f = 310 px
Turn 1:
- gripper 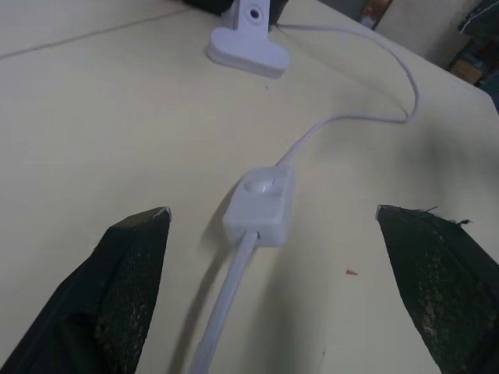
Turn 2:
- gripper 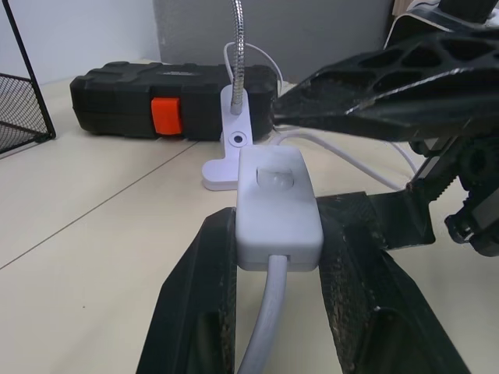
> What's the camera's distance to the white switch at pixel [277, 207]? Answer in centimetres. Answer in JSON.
{"result_cm": 8.5}
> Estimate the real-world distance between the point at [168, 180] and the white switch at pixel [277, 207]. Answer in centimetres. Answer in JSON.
{"result_cm": 22.6}
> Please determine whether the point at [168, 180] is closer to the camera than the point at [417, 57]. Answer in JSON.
{"result": false}
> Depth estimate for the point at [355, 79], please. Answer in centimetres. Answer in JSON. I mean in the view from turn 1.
{"result_cm": 34.1}
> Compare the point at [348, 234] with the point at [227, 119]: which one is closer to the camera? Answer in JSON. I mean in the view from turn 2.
{"result": "point at [348, 234]"}
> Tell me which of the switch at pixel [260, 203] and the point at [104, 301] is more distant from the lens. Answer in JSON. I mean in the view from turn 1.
{"result": "switch at pixel [260, 203]"}
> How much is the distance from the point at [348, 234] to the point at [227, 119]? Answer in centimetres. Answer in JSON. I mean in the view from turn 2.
{"result_cm": 24.0}
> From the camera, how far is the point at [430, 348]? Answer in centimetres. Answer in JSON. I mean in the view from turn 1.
{"result_cm": 7.6}
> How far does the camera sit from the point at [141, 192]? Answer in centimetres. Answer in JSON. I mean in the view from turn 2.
{"result_cm": 27.7}
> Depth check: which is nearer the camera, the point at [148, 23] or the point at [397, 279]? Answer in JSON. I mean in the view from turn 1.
{"result": "point at [397, 279]"}
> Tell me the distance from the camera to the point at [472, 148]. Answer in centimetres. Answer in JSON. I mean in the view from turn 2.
{"result_cm": 11.4}
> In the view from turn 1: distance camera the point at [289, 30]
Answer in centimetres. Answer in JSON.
{"result_cm": 37.3}
